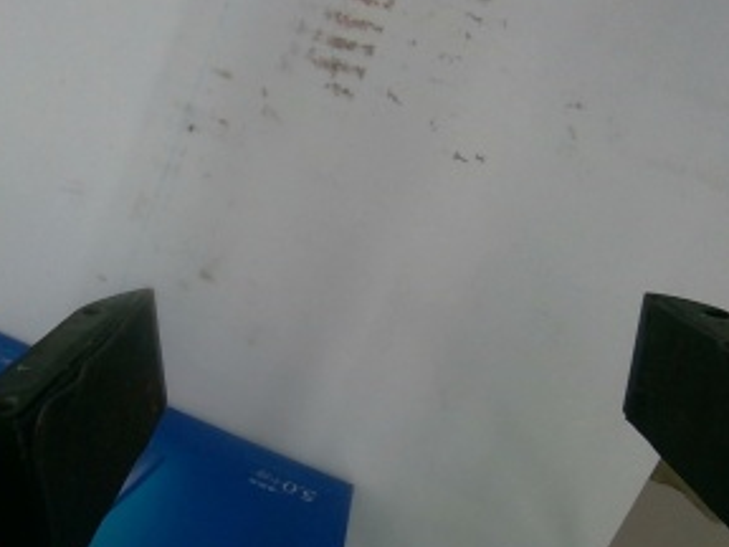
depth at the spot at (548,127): 27.3 cm
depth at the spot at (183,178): 28.2 cm
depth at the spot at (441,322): 28.6 cm
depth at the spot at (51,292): 29.3 cm
